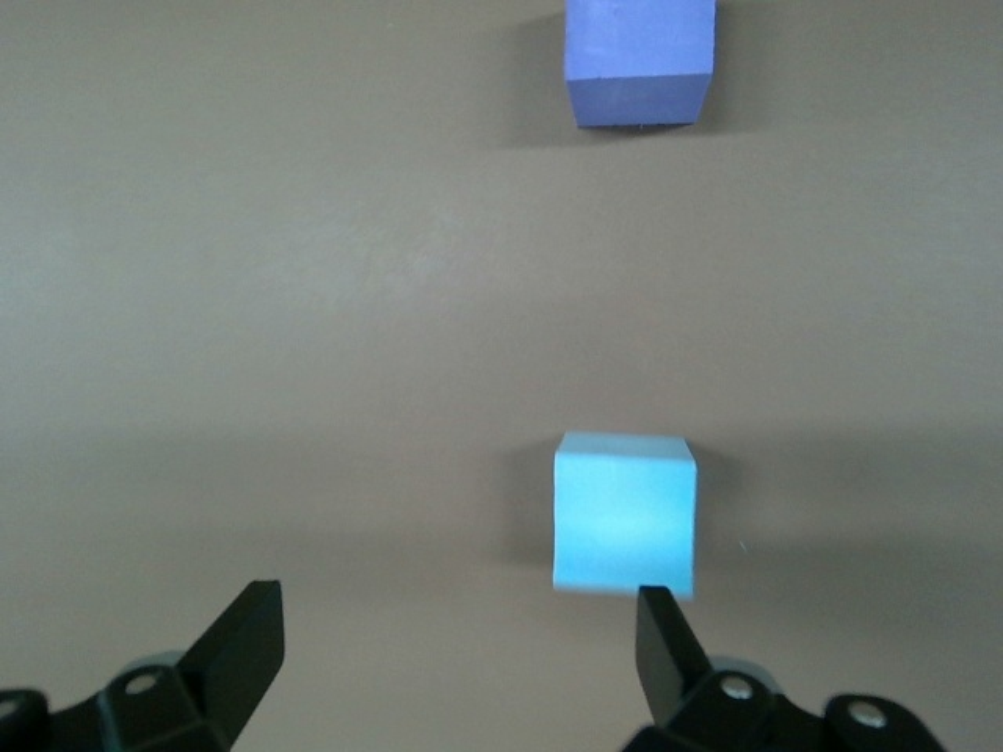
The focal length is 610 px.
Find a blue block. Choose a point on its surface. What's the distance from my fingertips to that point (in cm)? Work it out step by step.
Where the fingertips would meet: at (465, 599), depth ≈ 16.4 cm
Blue block: at (638, 55), depth ≈ 24.7 cm
Forward = object depth - fingertip depth = 24.7 - 16.4 = 8.3 cm
Right of the fingertips ≈ 6.5 cm
Down from the fingertips ≈ -19.2 cm
Distance = √(forward² + right² + down²) = √(8.3² + 6.5² + (-19.2)²) = 21.9 cm
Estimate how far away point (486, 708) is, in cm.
34.7
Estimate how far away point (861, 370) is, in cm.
29.5
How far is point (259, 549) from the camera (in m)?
0.364
